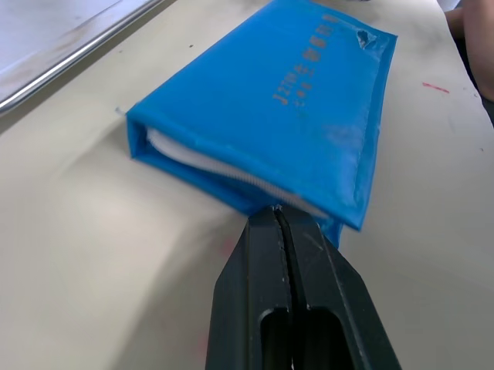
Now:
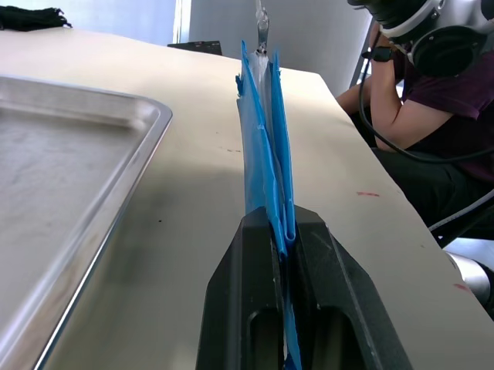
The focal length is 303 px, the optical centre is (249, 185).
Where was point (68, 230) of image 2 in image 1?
[96, 27]
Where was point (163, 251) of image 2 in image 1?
hidden
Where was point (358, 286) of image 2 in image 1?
on the gripper
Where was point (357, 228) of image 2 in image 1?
[409, 112]
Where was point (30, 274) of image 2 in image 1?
[50, 51]
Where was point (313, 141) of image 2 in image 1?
[391, 25]
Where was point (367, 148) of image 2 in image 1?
[454, 48]
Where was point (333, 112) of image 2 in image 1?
[427, 6]
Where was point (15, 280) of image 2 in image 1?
[36, 52]
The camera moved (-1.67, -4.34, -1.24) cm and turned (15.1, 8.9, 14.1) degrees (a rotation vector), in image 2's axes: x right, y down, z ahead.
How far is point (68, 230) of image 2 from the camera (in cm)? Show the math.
In image 1: (96, 27)
Lens distortion: small
With the camera's turn undone = (96, 27) rotated by (-15.1, -8.9, -14.1) degrees = (22, 154)
Disparity in y = 154 − 230 = -76 px
Pixels from centre = 154 − 185 = -31 px
Depth = (focal length × move down − pixels from centre × move ahead) / disparity = (303 × (-4.34) − (-31) × (-1.24)) / (-76) = (-1315.02 − 38.44) / (-76) = -1353.46 / (-76) = 17.8 cm
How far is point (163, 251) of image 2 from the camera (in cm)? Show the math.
In image 1: hidden, so can't triangulate
Depth ≈ 16.6 cm
